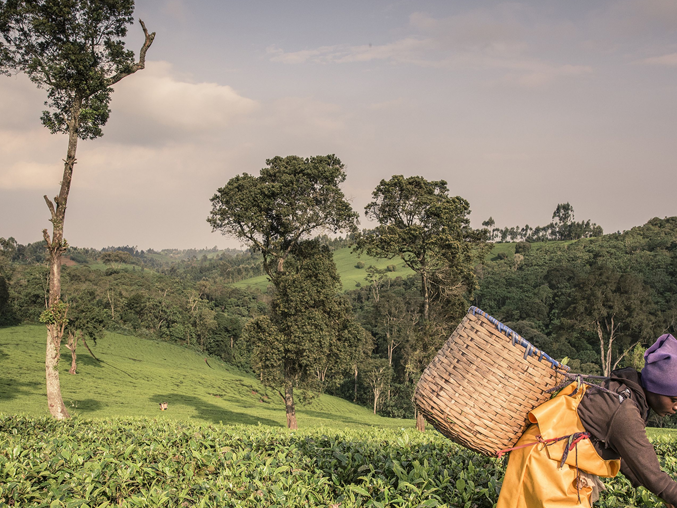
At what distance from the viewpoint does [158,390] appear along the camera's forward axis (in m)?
40.5

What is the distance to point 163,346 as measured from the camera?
63812 millimetres

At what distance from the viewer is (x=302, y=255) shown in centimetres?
2036

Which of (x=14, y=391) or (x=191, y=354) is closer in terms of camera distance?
(x=14, y=391)

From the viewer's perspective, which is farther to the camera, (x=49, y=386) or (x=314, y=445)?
(x=49, y=386)

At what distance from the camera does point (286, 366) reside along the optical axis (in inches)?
797

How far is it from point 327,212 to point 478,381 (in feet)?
56.9

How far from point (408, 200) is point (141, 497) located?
16292 millimetres

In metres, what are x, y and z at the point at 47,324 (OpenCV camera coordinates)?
(-8.42, 2.04, 14.53)

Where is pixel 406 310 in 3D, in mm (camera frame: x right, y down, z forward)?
(10257, 8401, 70977)

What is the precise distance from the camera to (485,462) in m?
4.62

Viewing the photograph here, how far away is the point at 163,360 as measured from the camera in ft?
190

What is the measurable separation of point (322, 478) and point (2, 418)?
6760mm

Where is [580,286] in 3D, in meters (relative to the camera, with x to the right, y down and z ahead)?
(22.13, 2.98, 42.84)

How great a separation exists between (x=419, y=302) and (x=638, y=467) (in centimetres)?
6692

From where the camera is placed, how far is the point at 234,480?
4.36 meters

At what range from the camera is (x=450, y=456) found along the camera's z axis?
5000 millimetres

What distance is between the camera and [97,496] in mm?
4296

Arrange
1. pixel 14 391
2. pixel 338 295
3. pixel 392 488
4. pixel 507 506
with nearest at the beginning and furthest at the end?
pixel 507 506, pixel 392 488, pixel 338 295, pixel 14 391

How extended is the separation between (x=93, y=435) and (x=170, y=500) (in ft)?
11.7

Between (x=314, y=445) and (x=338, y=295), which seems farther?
(x=338, y=295)

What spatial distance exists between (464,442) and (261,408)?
38.2 meters

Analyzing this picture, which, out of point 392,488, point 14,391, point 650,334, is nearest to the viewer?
point 392,488
